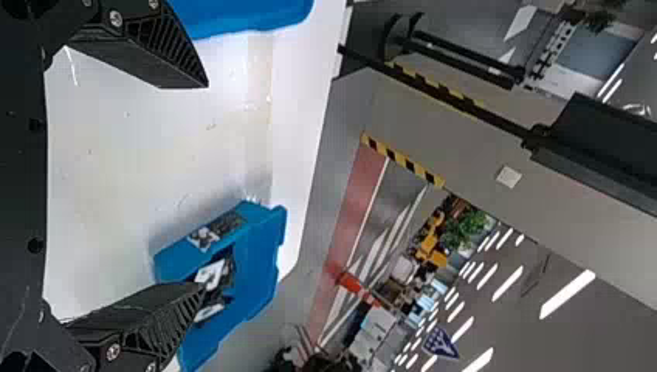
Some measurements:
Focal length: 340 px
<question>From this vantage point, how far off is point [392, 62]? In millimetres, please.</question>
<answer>Somewhere near 2553 millimetres.</answer>
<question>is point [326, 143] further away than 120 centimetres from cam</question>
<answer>yes</answer>
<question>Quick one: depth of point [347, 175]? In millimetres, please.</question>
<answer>Estimated at 3202 millimetres.</answer>
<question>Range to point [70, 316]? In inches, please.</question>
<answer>Maybe 16.8 inches.</answer>
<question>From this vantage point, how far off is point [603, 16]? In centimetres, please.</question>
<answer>Roughly 899.7 centimetres.</answer>
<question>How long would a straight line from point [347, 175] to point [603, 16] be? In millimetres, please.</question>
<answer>That's roughly 10304 millimetres.</answer>
